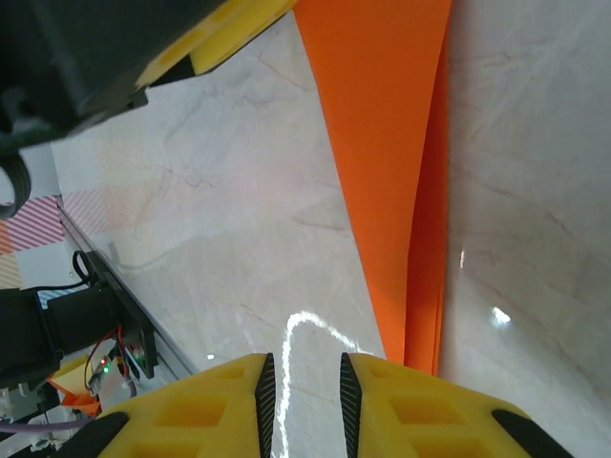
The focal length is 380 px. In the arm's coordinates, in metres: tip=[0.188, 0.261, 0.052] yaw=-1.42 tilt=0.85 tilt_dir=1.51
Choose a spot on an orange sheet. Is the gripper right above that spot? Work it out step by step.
Orange sheet: pixel (374, 52)
Spot straight below the gripper: (405, 313)
Offset right in the image ≈ -0.014 m
Offset up in the image ≈ 0.078 m
Image right, in the arm's axes = (cos(yaw), sin(yaw)) = (cos(-1.42), sin(-1.42)) = (0.150, -0.989)
Image up, in the arm's axes = (-sin(yaw), cos(yaw)) = (0.989, 0.150)
Move = offset right · image right + offset up · image up = -0.014 · (0.150, -0.989) + 0.078 · (0.989, 0.150) = (0.075, 0.026) m
Goal = tip + move = (0.188, 0.261) + (0.075, 0.026) = (0.263, 0.287) m
Length of the move = √(0.075² + 0.026²) = 0.079 m
Lined up (within 0.02 m)? 0.079 ≥ 0.02, so no
